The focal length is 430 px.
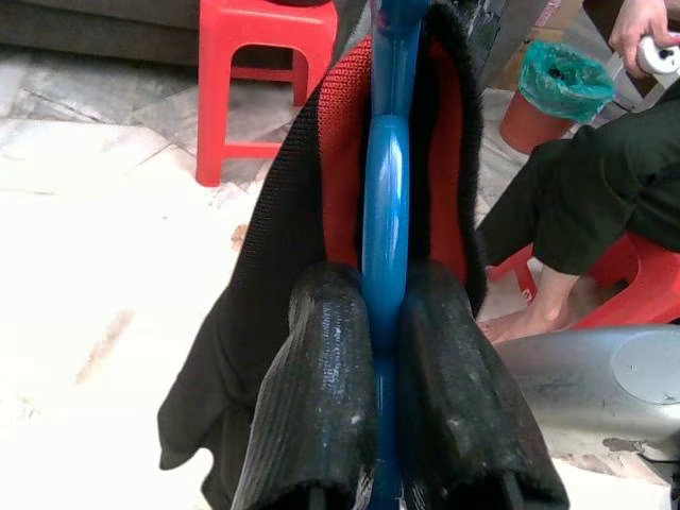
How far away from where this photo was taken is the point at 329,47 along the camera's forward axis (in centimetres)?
89.8

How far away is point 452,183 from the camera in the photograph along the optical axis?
3.91 inches

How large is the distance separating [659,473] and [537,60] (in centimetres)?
137.5

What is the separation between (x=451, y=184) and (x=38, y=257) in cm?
103.6

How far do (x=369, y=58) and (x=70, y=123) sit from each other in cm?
127.4

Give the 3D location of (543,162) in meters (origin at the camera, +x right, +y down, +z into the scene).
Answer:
(0.358, -0.167, 0.771)

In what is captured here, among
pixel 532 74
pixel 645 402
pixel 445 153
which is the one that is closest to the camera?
pixel 445 153

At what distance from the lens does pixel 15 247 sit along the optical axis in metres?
0.895

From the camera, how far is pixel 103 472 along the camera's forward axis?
71.9 centimetres

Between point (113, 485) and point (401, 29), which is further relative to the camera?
point (113, 485)

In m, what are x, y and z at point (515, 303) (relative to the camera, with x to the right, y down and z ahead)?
(0.444, 0.127, 1.112)

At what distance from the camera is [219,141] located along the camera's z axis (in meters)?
0.996

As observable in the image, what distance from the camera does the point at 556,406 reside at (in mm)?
301

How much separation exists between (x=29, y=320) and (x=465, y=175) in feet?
3.195

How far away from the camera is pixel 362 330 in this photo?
2.84 inches

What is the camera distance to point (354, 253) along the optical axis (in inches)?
4.13

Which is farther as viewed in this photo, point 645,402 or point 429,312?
point 645,402

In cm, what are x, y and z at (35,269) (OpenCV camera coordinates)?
(-63.7, 3.1, 87.7)

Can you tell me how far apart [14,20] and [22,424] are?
950 millimetres

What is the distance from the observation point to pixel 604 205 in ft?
2.279

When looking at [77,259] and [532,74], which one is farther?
[532,74]

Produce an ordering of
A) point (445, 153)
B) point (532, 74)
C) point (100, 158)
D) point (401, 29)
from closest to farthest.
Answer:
point (401, 29)
point (445, 153)
point (100, 158)
point (532, 74)

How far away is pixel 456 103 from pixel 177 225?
100.5cm
